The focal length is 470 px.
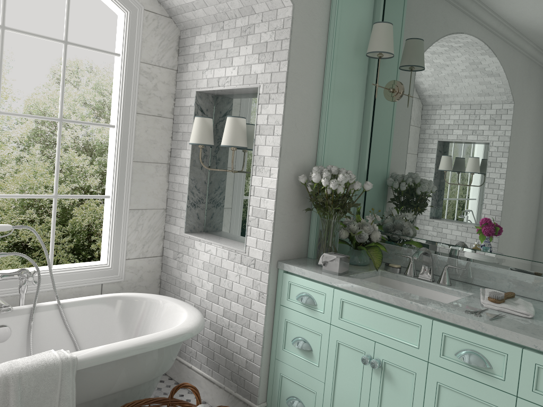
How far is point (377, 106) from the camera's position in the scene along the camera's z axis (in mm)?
3363

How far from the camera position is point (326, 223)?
2938 mm

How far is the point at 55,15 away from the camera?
25.8 feet

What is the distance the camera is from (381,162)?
3330 mm

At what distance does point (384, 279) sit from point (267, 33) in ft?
5.76

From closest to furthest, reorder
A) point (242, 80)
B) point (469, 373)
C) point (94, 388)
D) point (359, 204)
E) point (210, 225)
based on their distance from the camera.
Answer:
point (469, 373), point (94, 388), point (359, 204), point (242, 80), point (210, 225)

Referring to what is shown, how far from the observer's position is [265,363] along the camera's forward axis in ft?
9.96

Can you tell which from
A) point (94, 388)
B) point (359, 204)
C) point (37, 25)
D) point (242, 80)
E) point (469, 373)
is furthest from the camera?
point (37, 25)

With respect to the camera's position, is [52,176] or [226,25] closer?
[226,25]

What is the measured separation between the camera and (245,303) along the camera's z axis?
3109 millimetres

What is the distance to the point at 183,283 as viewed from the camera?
3.61 metres

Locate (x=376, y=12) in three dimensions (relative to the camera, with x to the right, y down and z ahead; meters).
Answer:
(0.76, -1.23, 3.37)

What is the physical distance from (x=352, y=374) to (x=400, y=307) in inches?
19.5

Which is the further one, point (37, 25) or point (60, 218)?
point (60, 218)

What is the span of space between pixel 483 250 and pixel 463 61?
1.17 metres

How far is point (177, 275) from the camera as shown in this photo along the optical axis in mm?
3668

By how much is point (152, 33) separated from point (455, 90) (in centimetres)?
221

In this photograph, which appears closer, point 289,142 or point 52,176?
point 289,142

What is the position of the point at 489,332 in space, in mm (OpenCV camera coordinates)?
(971, 660, 2091)

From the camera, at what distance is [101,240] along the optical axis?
8.83 metres

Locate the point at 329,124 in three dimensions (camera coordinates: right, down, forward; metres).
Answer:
(0.39, -0.40, 3.15)

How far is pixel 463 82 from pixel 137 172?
93.6 inches

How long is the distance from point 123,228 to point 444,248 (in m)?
2.28
